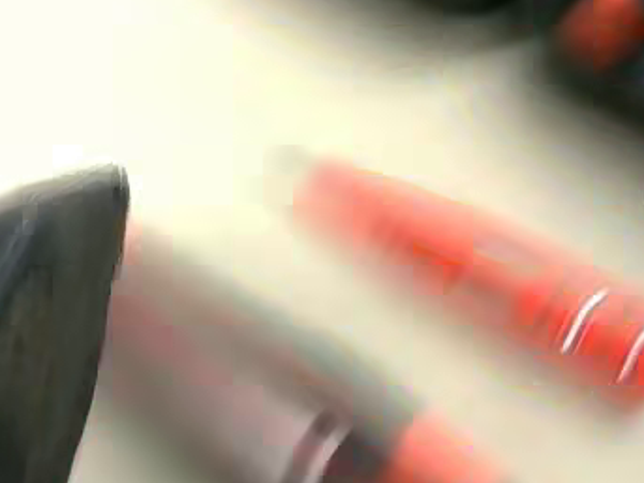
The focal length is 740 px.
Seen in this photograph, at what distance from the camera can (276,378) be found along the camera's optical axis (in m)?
0.189

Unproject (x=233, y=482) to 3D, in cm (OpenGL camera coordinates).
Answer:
(-2.1, -5.7, -17.8)

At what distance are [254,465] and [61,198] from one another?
114 millimetres

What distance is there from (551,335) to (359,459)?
0.063 meters

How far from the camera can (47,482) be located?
0.073 m

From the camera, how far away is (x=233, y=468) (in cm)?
17.8

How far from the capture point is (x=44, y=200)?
0.249 feet

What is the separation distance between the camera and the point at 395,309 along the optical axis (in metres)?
0.215

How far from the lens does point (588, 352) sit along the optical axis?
0.614 ft

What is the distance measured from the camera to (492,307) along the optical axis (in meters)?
0.205

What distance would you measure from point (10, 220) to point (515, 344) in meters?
0.154

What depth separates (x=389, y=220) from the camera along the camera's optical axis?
9.10 inches

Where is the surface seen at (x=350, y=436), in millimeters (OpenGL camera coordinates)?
(7, -46, -175)

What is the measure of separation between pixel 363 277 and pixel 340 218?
23 millimetres

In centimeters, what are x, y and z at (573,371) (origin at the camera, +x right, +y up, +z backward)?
(6.5, -3.4, -18.9)

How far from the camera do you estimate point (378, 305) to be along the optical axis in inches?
8.50
